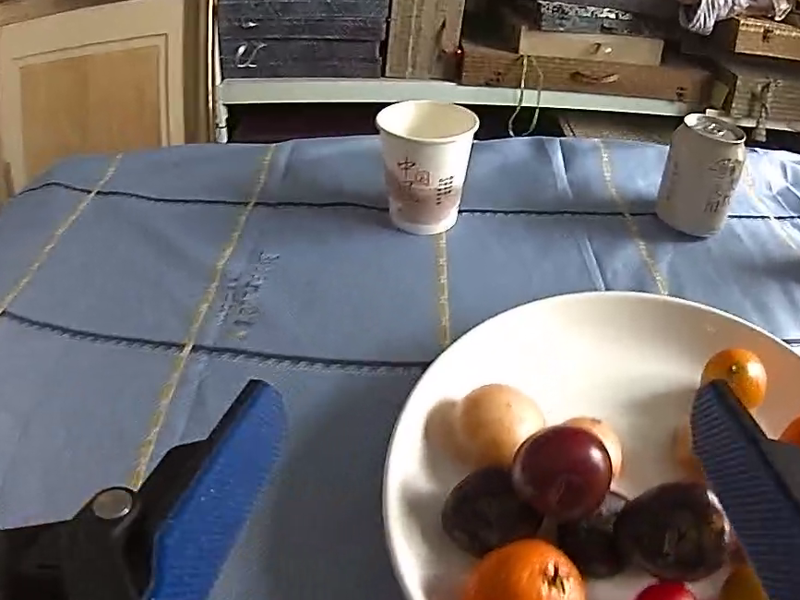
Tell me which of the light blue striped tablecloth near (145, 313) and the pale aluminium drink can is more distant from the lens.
The pale aluminium drink can is more distant.
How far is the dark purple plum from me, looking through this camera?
Roughly 20.2 cm.
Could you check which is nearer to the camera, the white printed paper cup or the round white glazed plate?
The nearer one is the round white glazed plate.
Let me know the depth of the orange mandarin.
The camera is 16.9 cm from the orange mandarin.
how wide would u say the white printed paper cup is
That'd be about 6.3 cm.
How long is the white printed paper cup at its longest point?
around 10.1 cm
